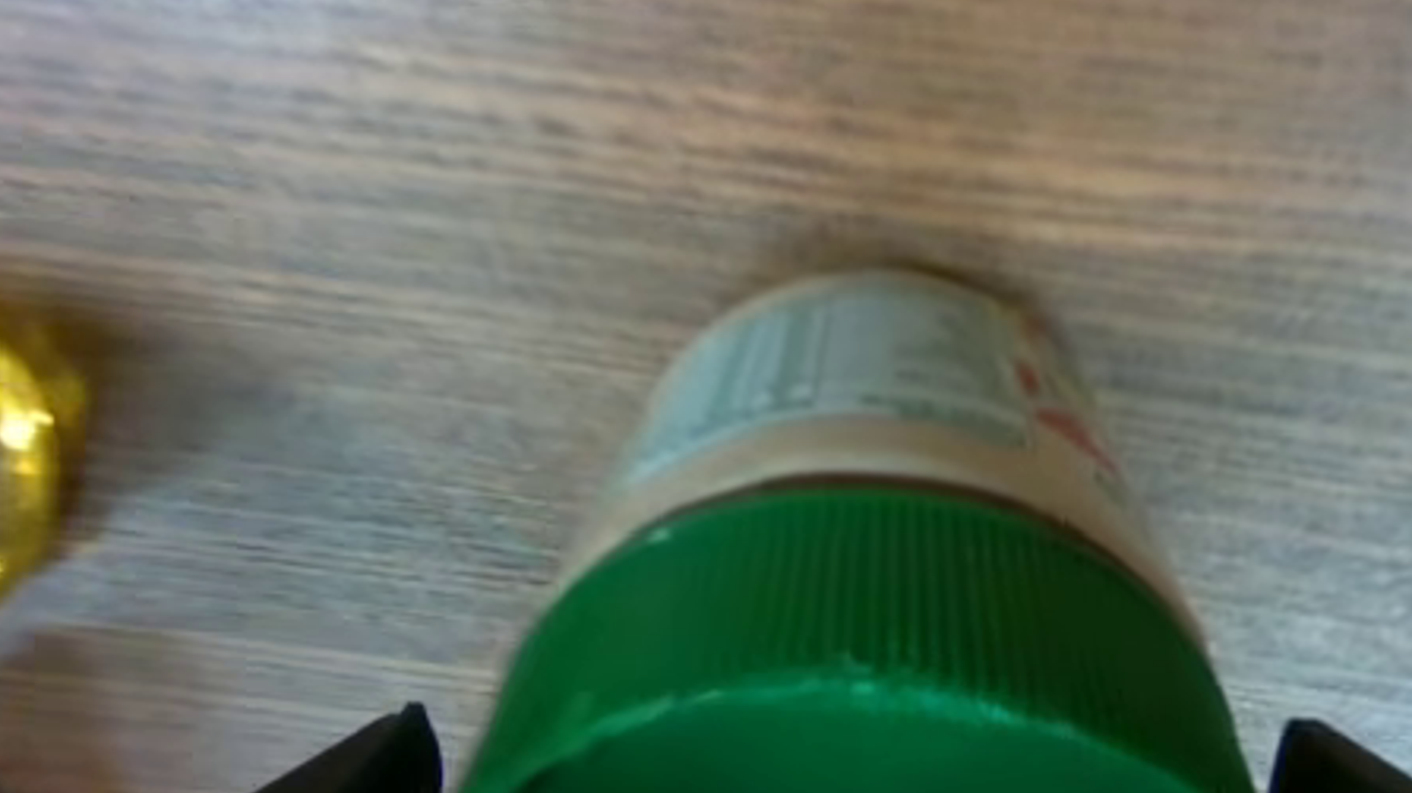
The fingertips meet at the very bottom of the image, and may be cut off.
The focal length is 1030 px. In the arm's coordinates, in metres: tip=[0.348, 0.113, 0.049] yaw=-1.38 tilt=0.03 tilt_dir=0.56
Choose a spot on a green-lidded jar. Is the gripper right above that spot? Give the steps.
Green-lidded jar: at (857, 747)
Going straight down, the gripper lands at: (858, 474)
Gap right in the image ≈ 0.002 m
Gap up in the image ≈ 0.024 m (measured parallel to the ground, though from here the point appears below the landing spot)
Image right, in the arm's axes = (cos(yaw), sin(yaw)) = (cos(-1.38), sin(-1.38)) = (0.190, -0.982)
Image up, in the arm's axes = (-sin(yaw), cos(yaw)) = (0.982, 0.190)
Move = gap right * image right + gap up * image up = 0.002 * (0.190, -0.982) + 0.024 * (0.982, 0.190) = (0.024, 0.003) m
New position = tip + move = (0.348, 0.113) + (0.024, 0.003) = (0.372, 0.116) m
Length of the move = sqrt(0.024^2 + 0.003^2) = 0.024 m
Lined up (within 0.02 m)? 0.024 >= 0.02, so no
